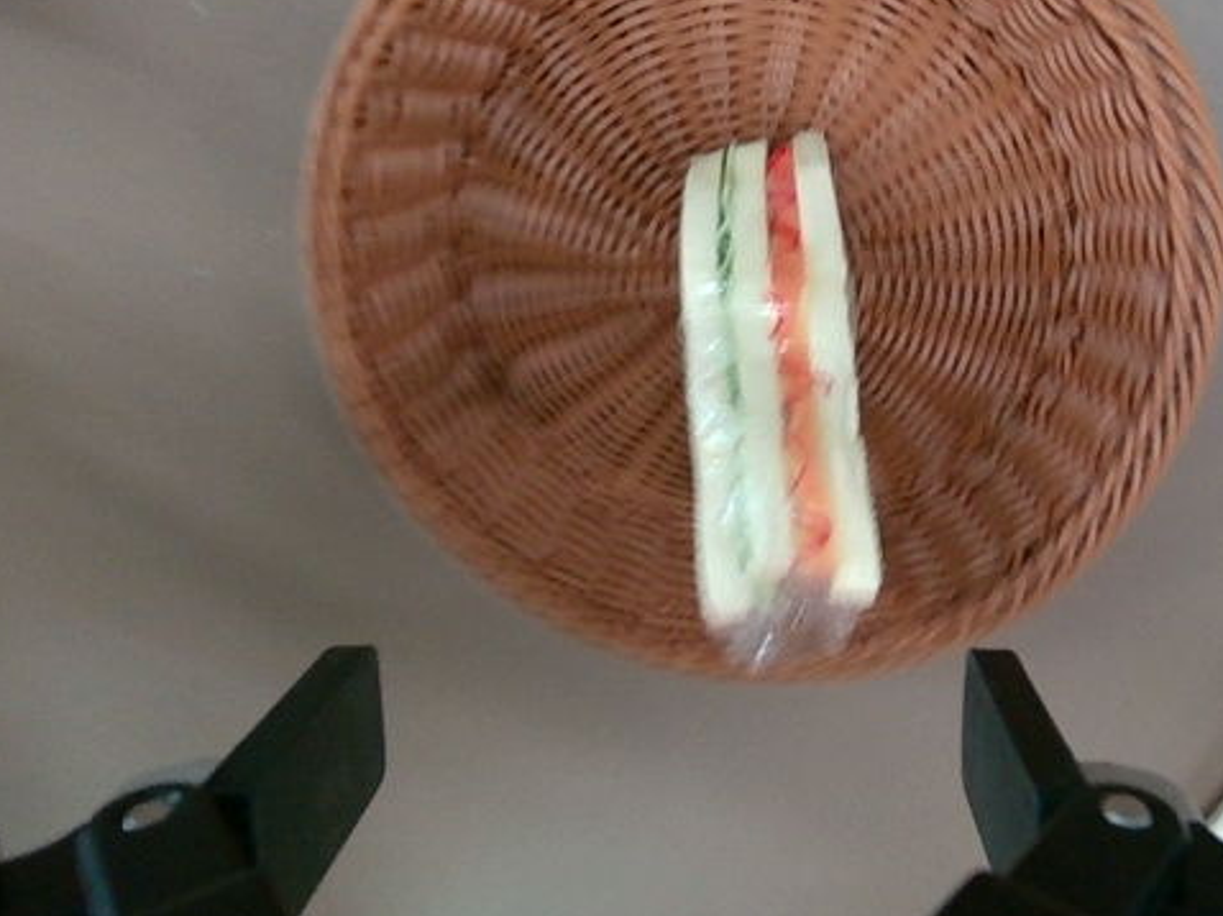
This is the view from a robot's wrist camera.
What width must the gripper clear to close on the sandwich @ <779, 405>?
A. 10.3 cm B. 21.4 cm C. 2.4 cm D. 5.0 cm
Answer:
D
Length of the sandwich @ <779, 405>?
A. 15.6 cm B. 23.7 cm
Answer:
A
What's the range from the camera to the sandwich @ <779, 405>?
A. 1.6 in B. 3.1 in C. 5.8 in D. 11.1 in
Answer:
D
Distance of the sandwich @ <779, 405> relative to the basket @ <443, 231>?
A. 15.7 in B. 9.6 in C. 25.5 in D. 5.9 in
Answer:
D
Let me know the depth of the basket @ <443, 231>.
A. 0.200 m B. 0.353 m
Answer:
B
